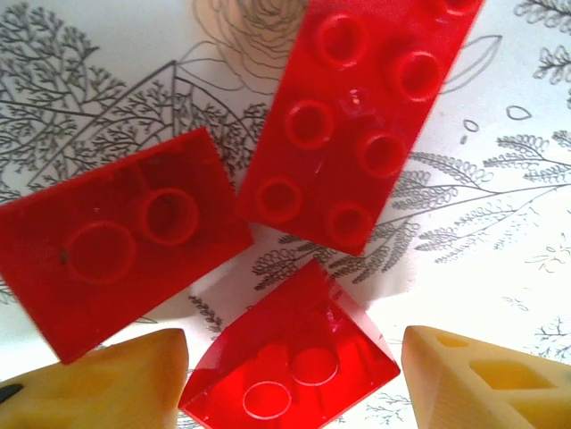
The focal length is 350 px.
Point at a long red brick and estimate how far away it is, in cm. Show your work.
Location: (361, 116)
Edge pixels: (282, 79), (420, 130)
Apparent span = sqrt((420 - 282)**2 + (130 - 79)**2) = 147 px
Actual span ~ 3.1 cm
Depth = focal length * actual span / apparent span = 350 * 3.1 / 147 = 7.4 cm
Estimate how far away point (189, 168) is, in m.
0.080
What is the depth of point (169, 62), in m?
0.083
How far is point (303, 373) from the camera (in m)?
0.085
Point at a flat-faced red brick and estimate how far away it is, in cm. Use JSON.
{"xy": [116, 241], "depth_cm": 7.2}
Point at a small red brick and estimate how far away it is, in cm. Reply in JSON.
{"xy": [290, 357], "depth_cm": 8.5}
